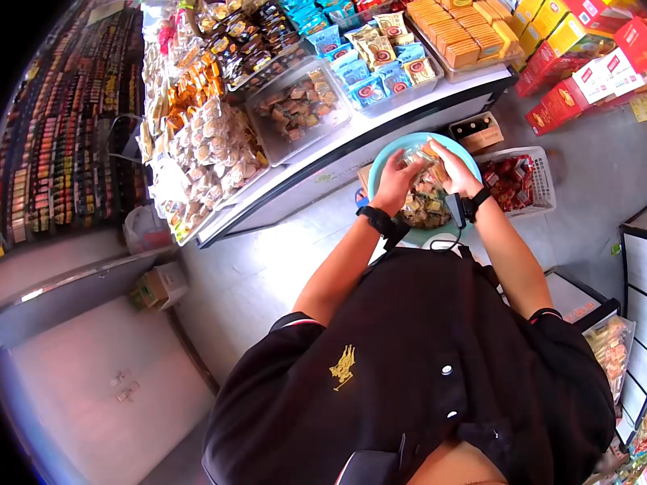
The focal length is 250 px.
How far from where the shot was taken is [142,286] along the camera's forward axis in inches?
87.65

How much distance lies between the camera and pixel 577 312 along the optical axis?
0.654 m

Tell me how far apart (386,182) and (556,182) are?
1.376 meters

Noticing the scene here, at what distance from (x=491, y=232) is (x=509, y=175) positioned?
1.080 meters

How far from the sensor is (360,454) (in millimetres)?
132

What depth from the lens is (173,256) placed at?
2.234m

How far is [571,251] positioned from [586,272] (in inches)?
8.04

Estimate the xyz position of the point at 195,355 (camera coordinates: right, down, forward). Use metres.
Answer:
(-1.666, 1.372, 2.599)

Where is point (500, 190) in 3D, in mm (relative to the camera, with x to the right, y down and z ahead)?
(987, -314, 1128)

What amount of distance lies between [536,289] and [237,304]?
203.2 centimetres

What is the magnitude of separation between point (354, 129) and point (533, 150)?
42.08 inches

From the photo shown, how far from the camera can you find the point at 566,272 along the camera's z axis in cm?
97.1

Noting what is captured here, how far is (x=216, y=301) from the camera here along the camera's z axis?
2074 millimetres

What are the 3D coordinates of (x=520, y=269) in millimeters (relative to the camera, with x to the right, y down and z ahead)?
(347, 44, 339)

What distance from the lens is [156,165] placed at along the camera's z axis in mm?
883

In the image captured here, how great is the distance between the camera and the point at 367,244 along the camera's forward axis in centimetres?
43.7

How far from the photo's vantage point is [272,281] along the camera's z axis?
179.8 centimetres

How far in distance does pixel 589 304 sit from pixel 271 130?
5.326ft
